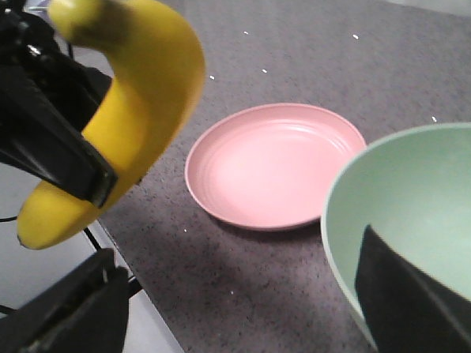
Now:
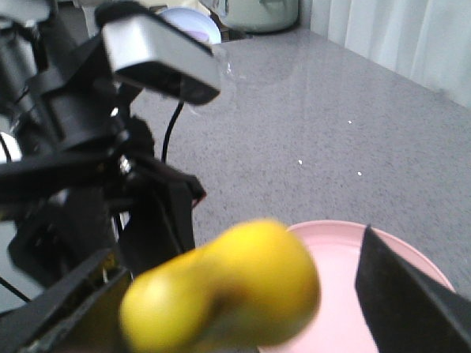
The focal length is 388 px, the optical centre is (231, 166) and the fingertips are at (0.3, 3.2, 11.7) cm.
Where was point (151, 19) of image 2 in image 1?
out of view
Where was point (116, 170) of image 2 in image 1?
[29, 56]
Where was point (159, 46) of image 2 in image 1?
out of view
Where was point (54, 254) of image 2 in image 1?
[5, 135]
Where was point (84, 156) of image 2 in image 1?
out of view
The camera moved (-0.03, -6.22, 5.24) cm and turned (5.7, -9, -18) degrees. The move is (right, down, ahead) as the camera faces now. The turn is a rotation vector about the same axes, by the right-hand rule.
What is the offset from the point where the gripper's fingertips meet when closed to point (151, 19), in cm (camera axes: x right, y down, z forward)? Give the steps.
Match in image 1: out of view, so can't triangulate
Estimated depth ≈ 17.2 cm
Right of the camera = (x − centre x) × depth ÷ focal length = (151 − 231) × 17.2 ÷ 388 = -3.5 cm
Down from the camera = (y − centre y) × depth ÷ focal length = (19 − 166) × 17.2 ÷ 388 = -6.5 cm
Offset = (right, down, depth) − fingertips = (-3.5, -6.5, 17.2) − (0.3, 3.2, 11.7) = (-3.8, -9.7, 5.5) cm
If I closed now, would that point be between the fingertips? no
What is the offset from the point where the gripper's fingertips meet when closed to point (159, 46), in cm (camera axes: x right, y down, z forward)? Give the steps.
Match in image 1: out of view, so can't triangulate
Estimated depth ≈ 17.0 cm
Right of the camera = (x − centre x) × depth ÷ focal length = (159 − 231) × 17.0 ÷ 388 = -3.2 cm
Down from the camera = (y − centre y) × depth ÷ focal length = (46 − 166) × 17.0 ÷ 388 = -5.3 cm
Offset = (right, down, depth) − fingertips = (-3.2, -5.3, 17.0) − (0.3, 3.2, 11.7) = (-3.5, -8.5, 5.3) cm
If I closed now, would that point be between the fingertips? no
